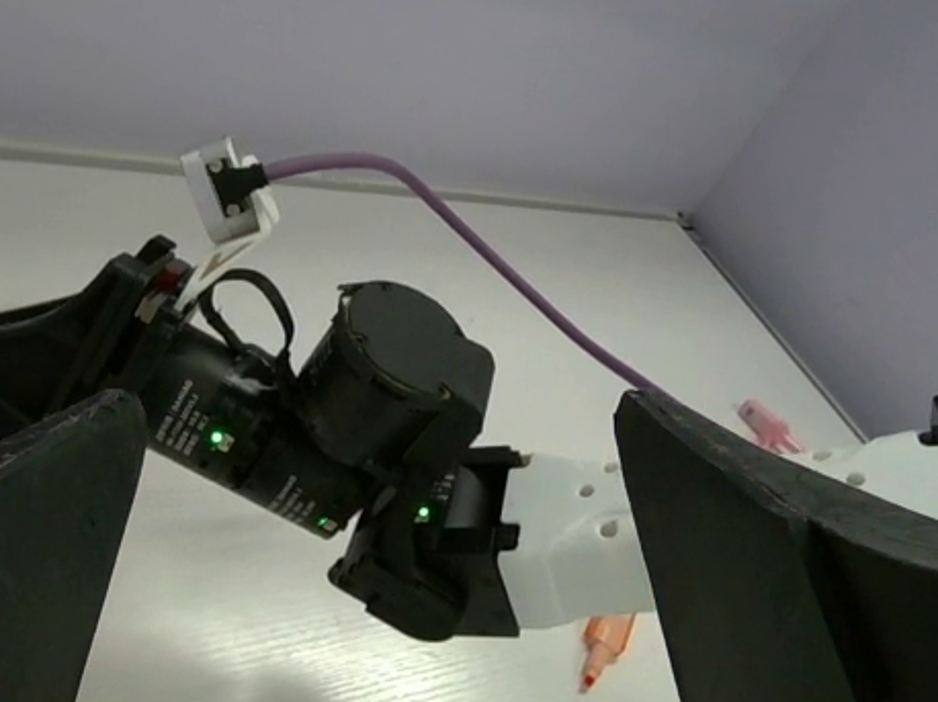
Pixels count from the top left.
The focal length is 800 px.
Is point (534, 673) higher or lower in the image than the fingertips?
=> lower
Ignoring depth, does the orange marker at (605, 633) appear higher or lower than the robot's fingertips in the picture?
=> lower
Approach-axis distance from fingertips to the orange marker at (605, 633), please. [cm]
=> 8.8 centimeters
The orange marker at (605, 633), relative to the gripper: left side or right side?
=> right
